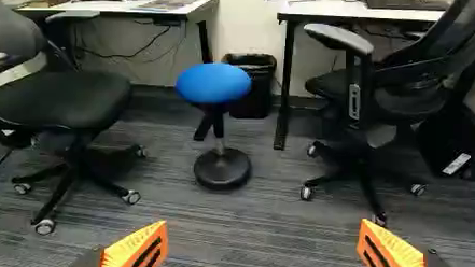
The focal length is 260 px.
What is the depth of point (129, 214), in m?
1.261
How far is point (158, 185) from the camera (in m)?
1.418
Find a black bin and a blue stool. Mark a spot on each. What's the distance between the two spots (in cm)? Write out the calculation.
Black bin: pixel (254, 104), depth ≈ 188.6 cm
Blue stool: pixel (209, 85), depth ≈ 101.8 cm
Difference across the image ≈ 22.9 cm
Depth difference = 188.6 − 101.8 = 86.8 cm
Straight-line distance = √(difference across the image² + depth difference²) = √(22.9² + 86.8²) = 89.8 cm
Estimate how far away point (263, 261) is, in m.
1.075
